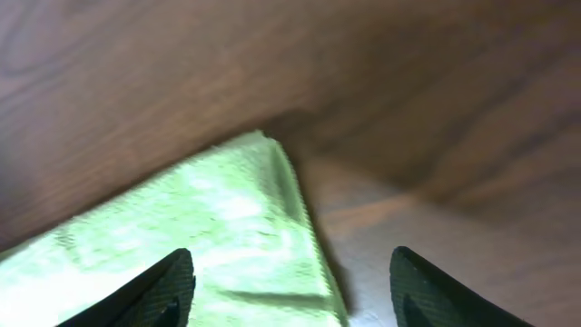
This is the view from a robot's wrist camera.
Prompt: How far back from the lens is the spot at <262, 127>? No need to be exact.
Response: 170 millimeters

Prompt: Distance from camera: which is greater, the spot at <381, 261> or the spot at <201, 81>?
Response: the spot at <201, 81>

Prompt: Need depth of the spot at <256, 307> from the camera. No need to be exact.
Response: 165 millimeters

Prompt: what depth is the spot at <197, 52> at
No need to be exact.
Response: 188 millimeters

